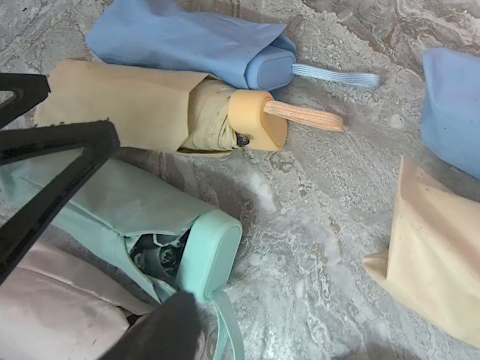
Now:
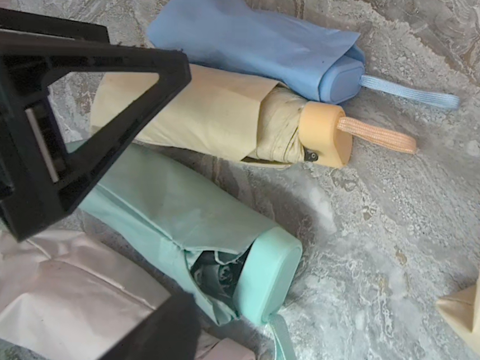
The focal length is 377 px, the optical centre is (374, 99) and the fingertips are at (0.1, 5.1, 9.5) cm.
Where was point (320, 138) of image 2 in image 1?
[248, 122]
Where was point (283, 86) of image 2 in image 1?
[214, 78]
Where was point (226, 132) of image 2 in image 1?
[160, 124]
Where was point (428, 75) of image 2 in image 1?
[354, 59]
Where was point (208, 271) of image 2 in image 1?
[150, 256]
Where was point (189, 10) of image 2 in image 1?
[125, 15]
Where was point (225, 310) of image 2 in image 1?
[165, 288]
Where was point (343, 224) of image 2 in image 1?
[281, 203]
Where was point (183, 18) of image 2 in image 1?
[119, 23]
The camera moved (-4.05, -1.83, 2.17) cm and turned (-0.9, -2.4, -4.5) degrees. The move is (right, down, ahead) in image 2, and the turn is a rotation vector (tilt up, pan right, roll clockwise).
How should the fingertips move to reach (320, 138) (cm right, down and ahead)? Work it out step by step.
In image 1: (248, 122)
Lens distortion: small
Without the rotation = (248, 122) rotated by (0.9, 2.4, 4.5) degrees = (264, 107)
Disparity in x = 264 - 320 = -56 px
Pixels from centre = 264 - 374 = -110 px
Depth = (focal length * move right - pixels from centre * move ahead) / disparity = (377 * (-4.05) - (-110) * 2.17) / (-56) = (-1526.85 - (-238.7)) / (-56) = -1288.15 / (-56) = 23.0 cm
Right of the camera ~ -3.3 cm
Down from the camera ~ 2.2 cm
From the fingertips = (right, down, depth) - fingertips = (-3.3, 2.2, 23.0) - (0.1, 5.1, 9.5) = (-3.4, -2.9, 13.5) cm
Would the fingertips close on that exact spot? no
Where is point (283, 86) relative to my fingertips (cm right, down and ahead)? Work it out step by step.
In image 1: (214, 78)
Lens distortion: small
Without the rotation = (214, 78) rotated by (0.9, 2.4, 4.5) degrees = (234, 61)
Disparity in x = 234 - 283 = -49 px
Pixels from centre = 234 - 374 = -140 px
Depth = (focal length * move right - pixels from centre * move ahead) / disparity = (377 * (-4.05) - (-140) * 2.17) / (-49) = (-1526.85 - (-303.8)) / (-49) = -1223.05 / (-49) = 25.0 cm
Right of the camera = (x - centre x) * depth / focal length = (283 - 374) * 25.0 / 377 = -6.0 cm
Down from the camera = (y - centre y) * depth / focal length = (86 - 99) * 25.0 / 377 = -0.9 cm
From the fingertips = (right, down, depth) - fingertips = (-6.0, -0.9, 25.0) - (0.1, 5.1, 9.5) = (-6.1, -6.0, 15.5) cm
Would the fingertips close on that exact spot? no
